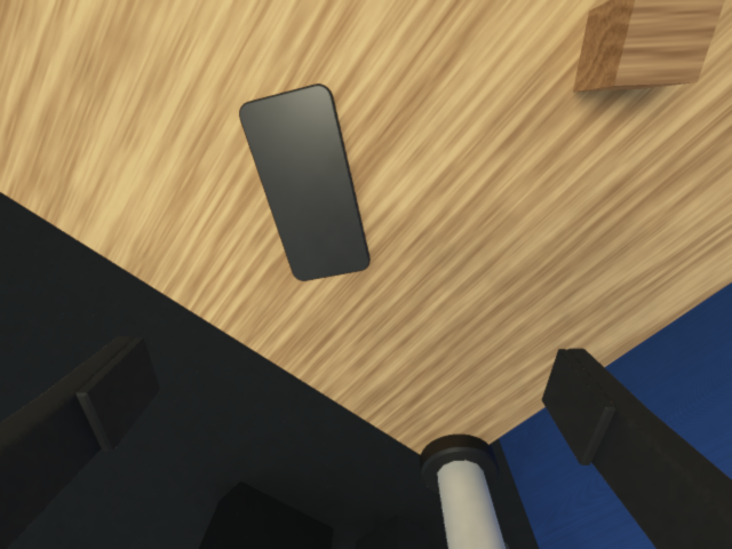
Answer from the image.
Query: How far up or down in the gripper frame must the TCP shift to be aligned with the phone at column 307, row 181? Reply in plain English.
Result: I'd say 0.015 metres up.
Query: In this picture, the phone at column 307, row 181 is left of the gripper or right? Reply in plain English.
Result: I'm going with left.
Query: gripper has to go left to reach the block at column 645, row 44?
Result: No
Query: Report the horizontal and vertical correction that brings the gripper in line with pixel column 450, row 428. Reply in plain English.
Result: Correction is 0.098 metres to the right and 0.263 metres down.
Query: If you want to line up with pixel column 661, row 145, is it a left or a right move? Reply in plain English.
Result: For pixel column 661, row 145, it's right.
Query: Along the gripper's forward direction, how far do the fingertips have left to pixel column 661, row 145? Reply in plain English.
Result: Roughly 0.201 metres ahead of the tips.
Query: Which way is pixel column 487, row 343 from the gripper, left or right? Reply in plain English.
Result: Looks like right.
